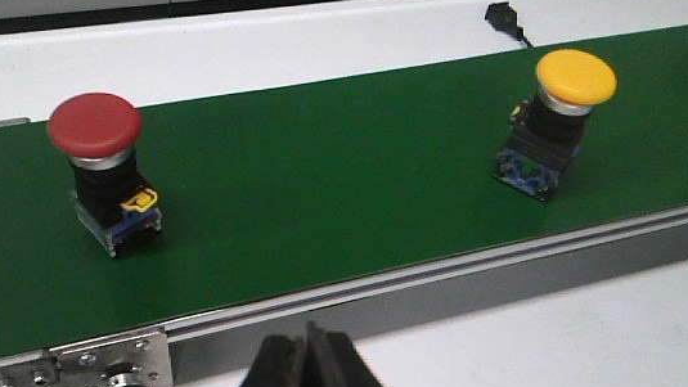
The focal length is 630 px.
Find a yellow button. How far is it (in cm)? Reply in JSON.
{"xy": [574, 76], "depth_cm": 30.8}
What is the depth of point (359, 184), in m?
0.36
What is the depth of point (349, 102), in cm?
39.9
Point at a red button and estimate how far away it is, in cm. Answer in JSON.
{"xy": [93, 125], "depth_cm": 26.6}
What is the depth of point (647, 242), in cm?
40.5
